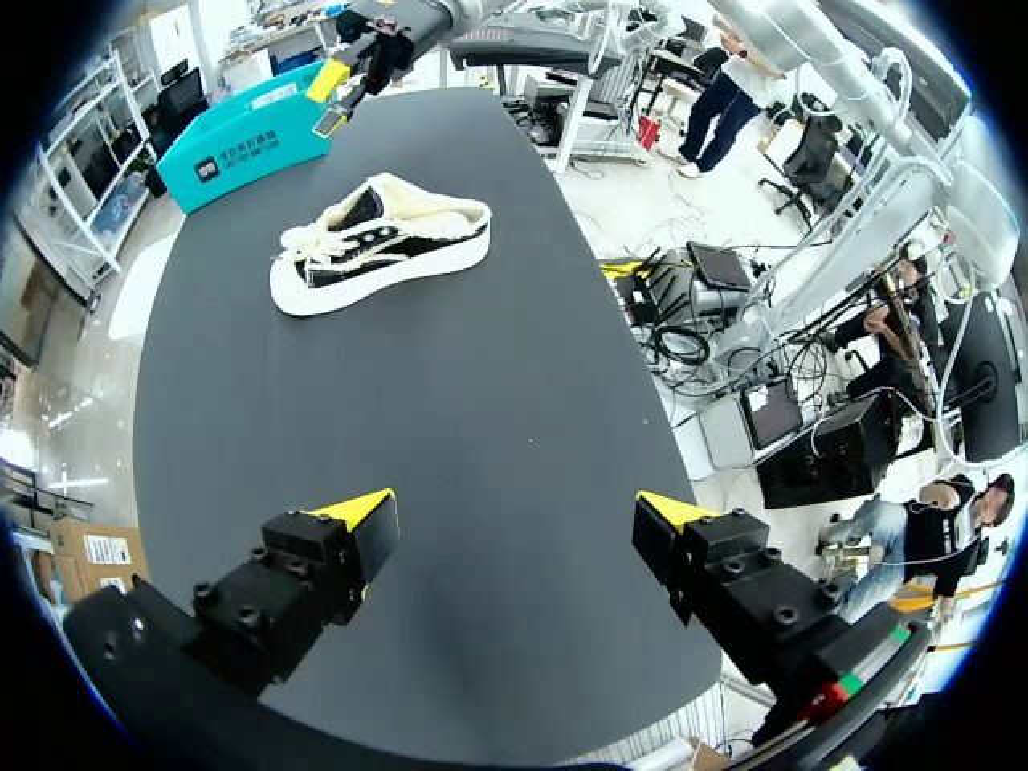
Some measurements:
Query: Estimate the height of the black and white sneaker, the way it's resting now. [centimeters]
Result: 10.7
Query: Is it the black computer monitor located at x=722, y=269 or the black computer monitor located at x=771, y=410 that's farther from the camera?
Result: black computer monitor located at x=722, y=269
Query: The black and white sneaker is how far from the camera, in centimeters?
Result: 27.4
